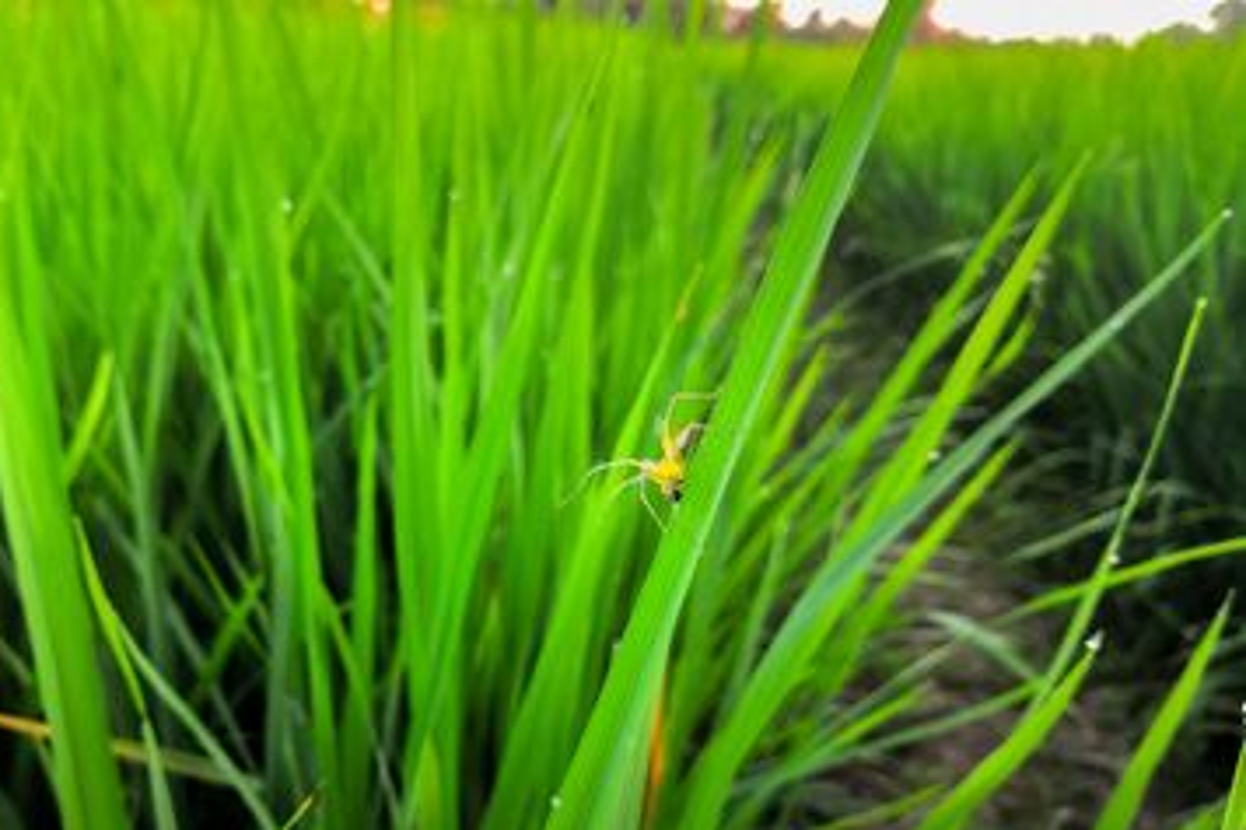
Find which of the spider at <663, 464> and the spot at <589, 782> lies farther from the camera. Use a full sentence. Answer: Comparing how far the spider at <663, 464> and the spot at <589, 782> are from the camera, the farther is the spider at <663, 464>.
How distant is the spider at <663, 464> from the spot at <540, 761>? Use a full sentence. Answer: Between the spot at <540, 761> and the spider at <663, 464>, the distance is 7.1 centimetres.
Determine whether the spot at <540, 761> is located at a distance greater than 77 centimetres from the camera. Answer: no
